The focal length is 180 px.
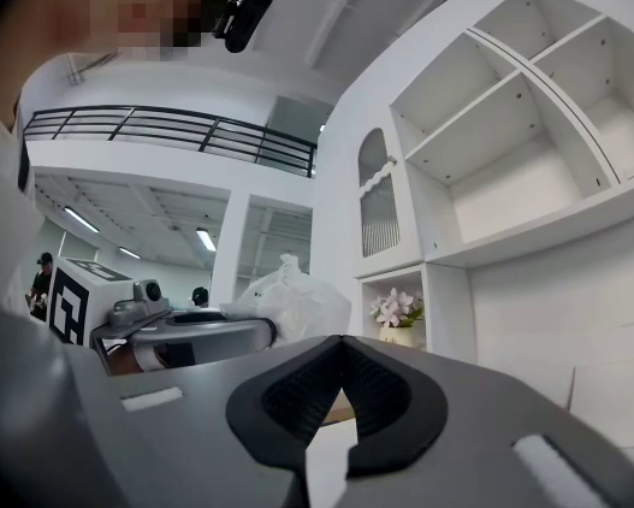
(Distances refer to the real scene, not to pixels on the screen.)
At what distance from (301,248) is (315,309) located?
3672 millimetres

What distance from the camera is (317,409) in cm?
7.7

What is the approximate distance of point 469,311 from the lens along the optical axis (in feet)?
1.36

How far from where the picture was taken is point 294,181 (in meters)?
2.10

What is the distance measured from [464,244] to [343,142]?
158.2 cm

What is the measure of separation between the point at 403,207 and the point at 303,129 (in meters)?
3.51

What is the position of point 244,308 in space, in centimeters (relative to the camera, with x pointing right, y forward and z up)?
(-6.4, 15.7, -4.8)

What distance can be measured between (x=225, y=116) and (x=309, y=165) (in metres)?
1.59

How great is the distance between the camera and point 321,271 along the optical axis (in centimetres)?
161.3

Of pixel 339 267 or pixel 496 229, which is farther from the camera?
pixel 339 267

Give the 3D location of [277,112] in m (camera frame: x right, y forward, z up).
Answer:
(-0.816, 2.863, 2.612)

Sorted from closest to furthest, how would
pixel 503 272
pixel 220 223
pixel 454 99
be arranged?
pixel 503 272 → pixel 454 99 → pixel 220 223

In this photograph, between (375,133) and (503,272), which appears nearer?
(503,272)

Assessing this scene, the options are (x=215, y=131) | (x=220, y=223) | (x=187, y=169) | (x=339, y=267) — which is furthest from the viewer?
(x=220, y=223)

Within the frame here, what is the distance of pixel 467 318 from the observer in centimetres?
40.2

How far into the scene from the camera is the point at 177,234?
3423 mm

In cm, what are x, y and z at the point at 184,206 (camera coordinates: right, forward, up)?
(-212.4, 257.6, 72.0)

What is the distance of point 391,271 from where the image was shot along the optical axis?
1.590 ft

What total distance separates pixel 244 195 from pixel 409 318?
1938 mm

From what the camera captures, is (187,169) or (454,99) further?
(187,169)

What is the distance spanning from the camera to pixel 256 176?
1.97 m

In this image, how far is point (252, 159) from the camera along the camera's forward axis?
7.479 ft

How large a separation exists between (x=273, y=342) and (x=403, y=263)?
384 mm
